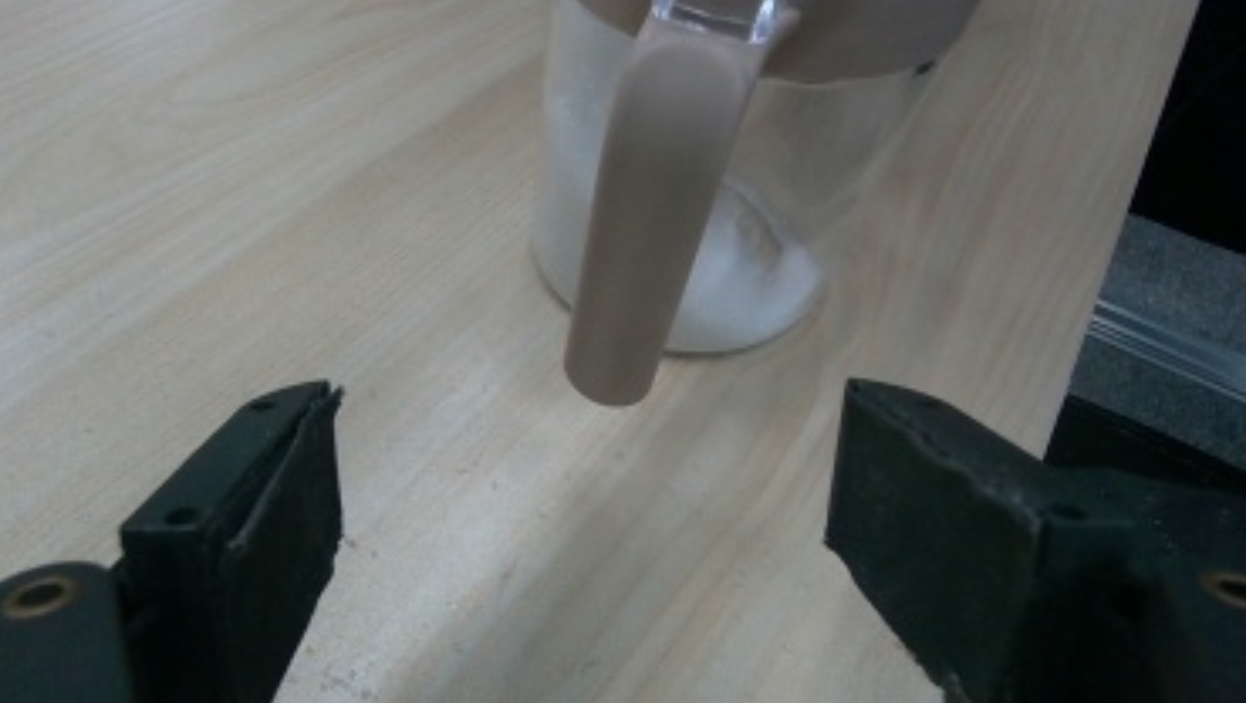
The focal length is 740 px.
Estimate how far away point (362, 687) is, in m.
0.130
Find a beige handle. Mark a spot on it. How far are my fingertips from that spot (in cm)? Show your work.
Where the fingertips would meet: pixel (593, 420), depth ~ 11.4 cm
Beige handle: pixel (690, 72), depth ~ 10.0 cm
Forward = object depth - fingertip depth = 10.0 - 11.4 = -1.4 cm
Right of the fingertips ~ 1.2 cm
Down from the fingertips ~ -4.9 cm
Total distance = sqrt(forward**2 + right**2 + down**2) = sqrt((-1.4)**2 + 1.2**2 + (-4.9)**2) = 5.2 cm
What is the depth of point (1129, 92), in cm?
27.4
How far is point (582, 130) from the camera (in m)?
0.150
